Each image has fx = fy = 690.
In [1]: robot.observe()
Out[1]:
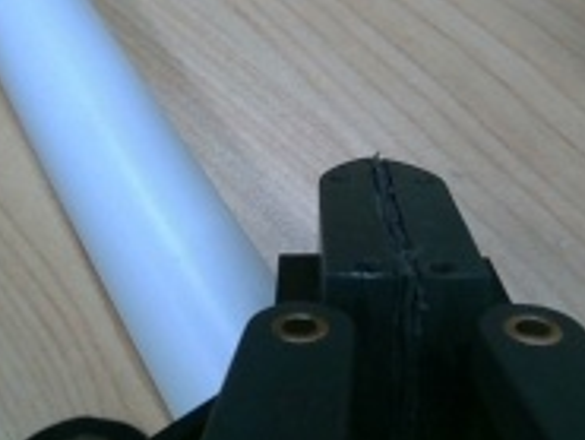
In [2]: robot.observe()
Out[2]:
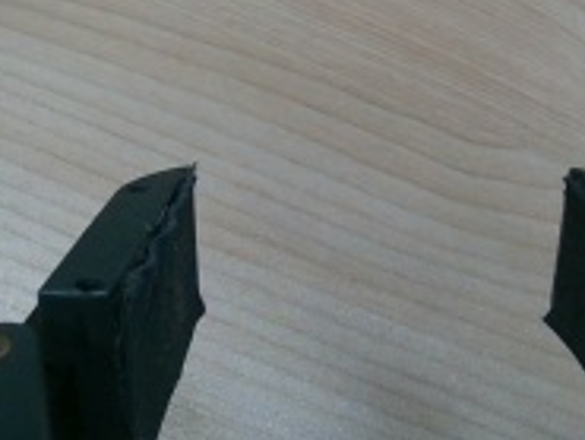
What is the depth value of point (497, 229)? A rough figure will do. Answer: 16 cm
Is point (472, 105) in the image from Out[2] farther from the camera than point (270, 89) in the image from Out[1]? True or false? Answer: true
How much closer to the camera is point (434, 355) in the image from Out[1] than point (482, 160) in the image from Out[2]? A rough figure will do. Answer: 9 cm
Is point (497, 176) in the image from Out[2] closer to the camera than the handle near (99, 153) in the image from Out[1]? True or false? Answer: false
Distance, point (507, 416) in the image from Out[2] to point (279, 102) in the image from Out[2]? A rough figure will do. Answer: 9 cm
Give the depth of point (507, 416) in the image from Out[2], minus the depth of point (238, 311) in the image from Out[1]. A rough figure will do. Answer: 5 cm
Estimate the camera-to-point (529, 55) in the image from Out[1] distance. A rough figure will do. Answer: 15 cm
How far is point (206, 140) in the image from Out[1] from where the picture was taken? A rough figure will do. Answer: 15 cm
